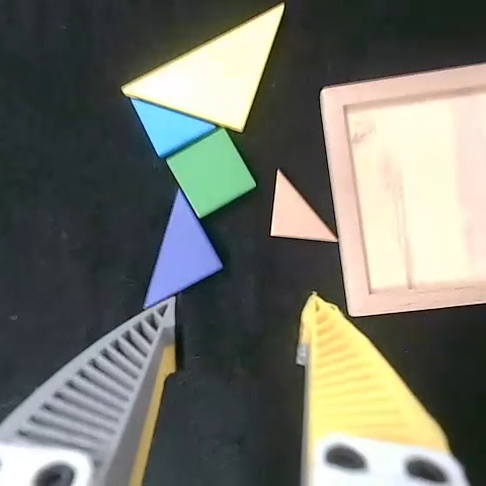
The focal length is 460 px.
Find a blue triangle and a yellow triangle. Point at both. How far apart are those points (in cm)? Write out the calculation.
Blue triangle: pixel (167, 126), depth ≈ 24.6 cm
Yellow triangle: pixel (211, 72), depth ≈ 24.4 cm
Offset across the image ≈ 3.6 cm
Depth offset = 24.6 - 24.4 = 0.2 cm
Distance = √(offset across the image² + depth offset²) = √(3.6² + 0.2²) = 3.6 cm
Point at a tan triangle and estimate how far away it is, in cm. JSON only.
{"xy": [297, 214], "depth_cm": 24.1}
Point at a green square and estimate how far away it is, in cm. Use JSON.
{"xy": [211, 171], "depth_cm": 24.3}
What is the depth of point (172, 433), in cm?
25.4
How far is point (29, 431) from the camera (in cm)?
8.1
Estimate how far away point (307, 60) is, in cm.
24.8
